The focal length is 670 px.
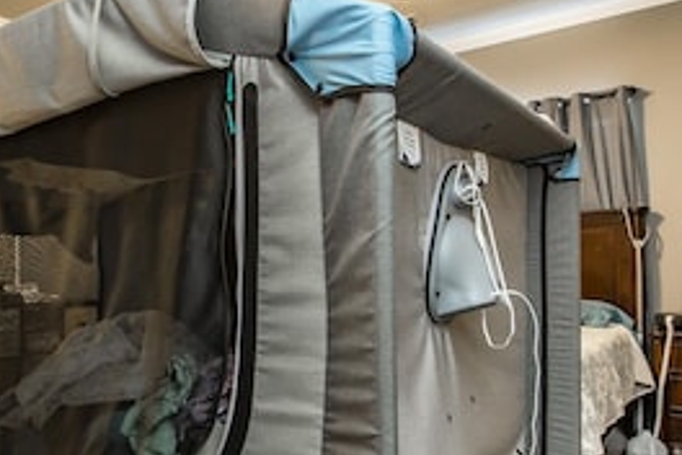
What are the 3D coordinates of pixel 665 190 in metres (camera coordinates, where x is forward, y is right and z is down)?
(4.31, 1.73, -0.19)

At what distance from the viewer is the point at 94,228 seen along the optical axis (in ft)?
4.75

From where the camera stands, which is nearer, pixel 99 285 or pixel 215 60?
pixel 215 60

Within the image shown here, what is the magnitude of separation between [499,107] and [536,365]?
0.85 m

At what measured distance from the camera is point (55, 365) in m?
1.49

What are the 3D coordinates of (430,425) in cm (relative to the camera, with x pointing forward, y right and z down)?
(138, 16, 40)

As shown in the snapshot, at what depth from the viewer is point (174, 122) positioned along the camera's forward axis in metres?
1.29

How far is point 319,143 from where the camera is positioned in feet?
3.81

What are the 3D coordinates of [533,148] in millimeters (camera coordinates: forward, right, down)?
(2006, 485, -207)

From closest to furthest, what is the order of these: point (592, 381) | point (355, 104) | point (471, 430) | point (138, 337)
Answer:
1. point (355, 104)
2. point (138, 337)
3. point (471, 430)
4. point (592, 381)

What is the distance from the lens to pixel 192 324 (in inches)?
49.1

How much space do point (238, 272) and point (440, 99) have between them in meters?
0.55

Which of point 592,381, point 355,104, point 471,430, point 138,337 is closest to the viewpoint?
point 355,104

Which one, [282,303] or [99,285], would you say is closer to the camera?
[282,303]

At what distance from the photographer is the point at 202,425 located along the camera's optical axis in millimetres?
1237

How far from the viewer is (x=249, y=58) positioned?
1192 millimetres

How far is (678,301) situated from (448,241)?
10.5 feet

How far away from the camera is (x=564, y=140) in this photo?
2.03m

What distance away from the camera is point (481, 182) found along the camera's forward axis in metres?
1.78

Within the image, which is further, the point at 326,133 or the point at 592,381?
the point at 592,381

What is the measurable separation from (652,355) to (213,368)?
11.3ft

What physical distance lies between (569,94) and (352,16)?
373 cm

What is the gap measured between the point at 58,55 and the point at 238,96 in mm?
491
